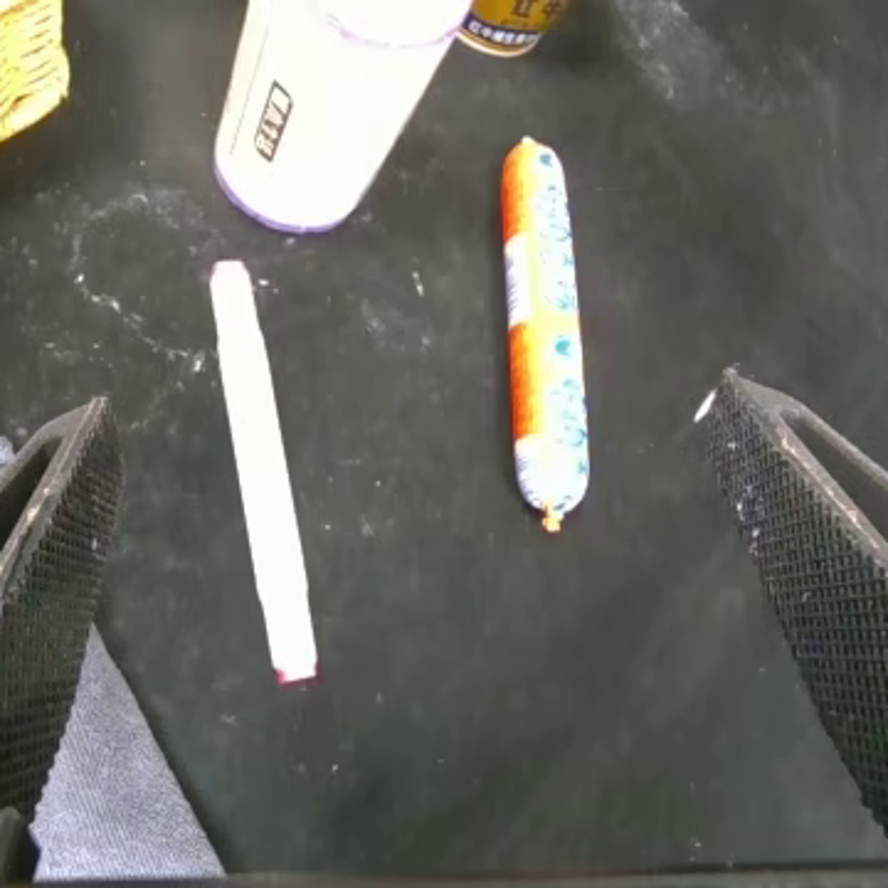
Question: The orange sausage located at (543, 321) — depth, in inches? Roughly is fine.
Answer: 13 inches.

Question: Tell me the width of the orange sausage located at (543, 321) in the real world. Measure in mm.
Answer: 29 millimetres.

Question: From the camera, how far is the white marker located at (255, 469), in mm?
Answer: 280 millimetres.

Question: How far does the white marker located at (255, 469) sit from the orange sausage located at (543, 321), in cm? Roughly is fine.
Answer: 13 centimetres.

